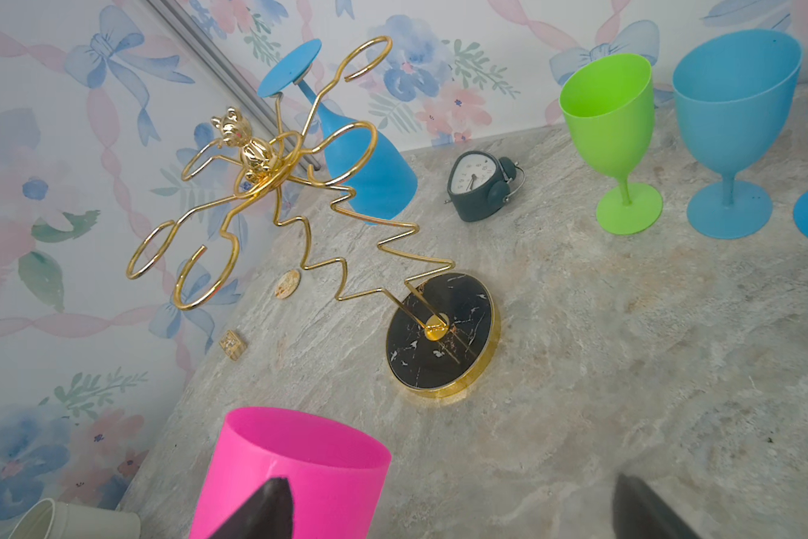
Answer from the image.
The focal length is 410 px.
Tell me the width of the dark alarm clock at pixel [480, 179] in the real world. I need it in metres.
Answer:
0.101 metres
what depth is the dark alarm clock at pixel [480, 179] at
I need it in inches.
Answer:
22.8 inches
